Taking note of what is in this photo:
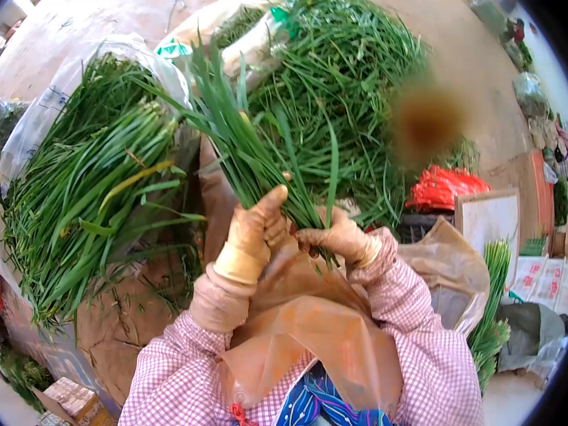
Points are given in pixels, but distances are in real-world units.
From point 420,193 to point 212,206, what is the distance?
0.586 m

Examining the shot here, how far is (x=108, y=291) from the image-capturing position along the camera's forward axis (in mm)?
568

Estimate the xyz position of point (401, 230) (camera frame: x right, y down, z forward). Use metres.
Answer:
(0.409, 0.060, 0.671)

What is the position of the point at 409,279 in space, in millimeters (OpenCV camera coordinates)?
(201, 103, 292)

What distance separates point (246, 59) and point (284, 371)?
0.732 m

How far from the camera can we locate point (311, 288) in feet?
1.266

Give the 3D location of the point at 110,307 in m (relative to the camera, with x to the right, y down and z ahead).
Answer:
(-0.634, 0.357, 0.560)

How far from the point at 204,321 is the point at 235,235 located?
0.136 meters

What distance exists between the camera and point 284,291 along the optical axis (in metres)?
0.371

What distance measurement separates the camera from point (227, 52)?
1.635ft

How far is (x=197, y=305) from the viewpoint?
0.271 meters

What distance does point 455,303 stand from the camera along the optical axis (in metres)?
0.300

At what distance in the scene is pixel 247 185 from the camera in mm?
273

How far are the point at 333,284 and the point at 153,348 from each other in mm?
336

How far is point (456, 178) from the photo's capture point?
54.9 centimetres

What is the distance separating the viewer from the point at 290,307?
305 millimetres

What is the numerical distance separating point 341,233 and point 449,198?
41.8cm
